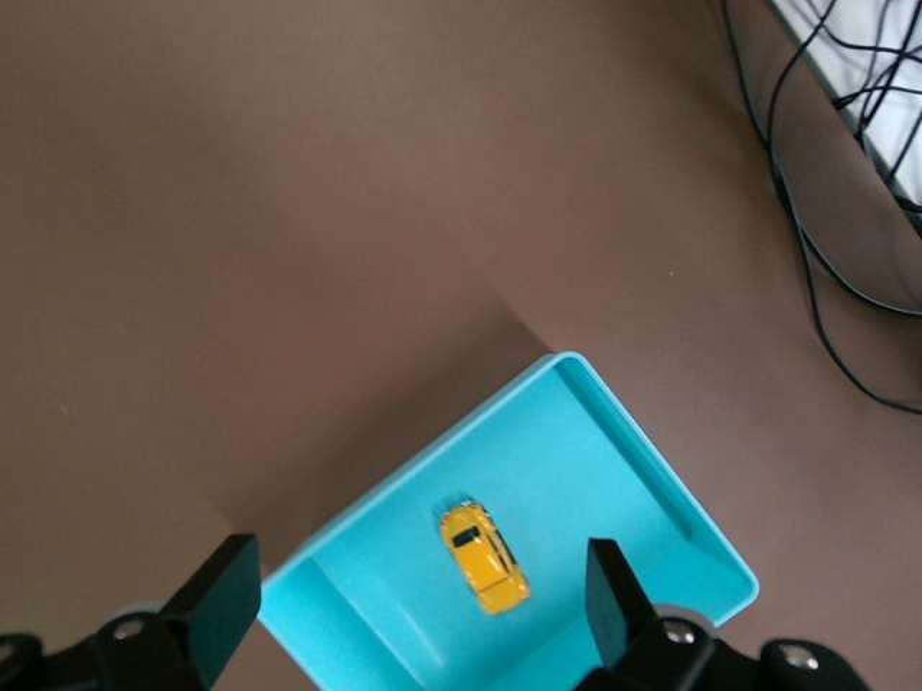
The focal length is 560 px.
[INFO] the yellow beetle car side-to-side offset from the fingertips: Right: 3.8 cm
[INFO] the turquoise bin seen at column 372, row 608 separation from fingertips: 42.0 cm
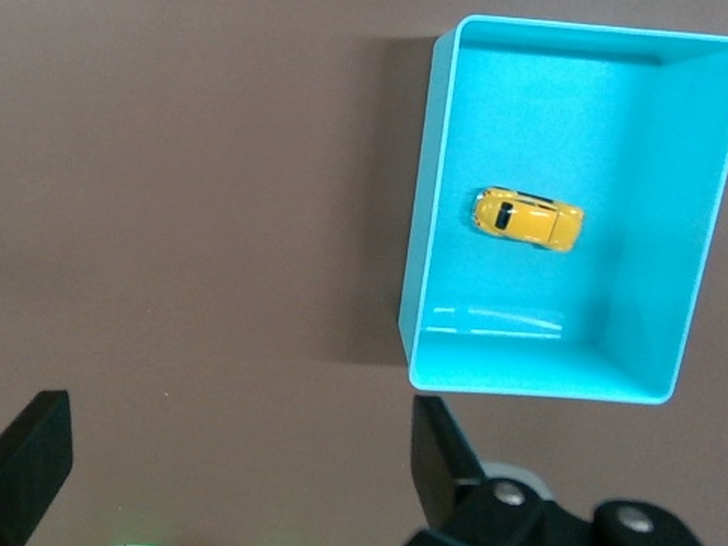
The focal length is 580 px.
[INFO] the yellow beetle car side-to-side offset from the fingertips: Right: 23.3 cm
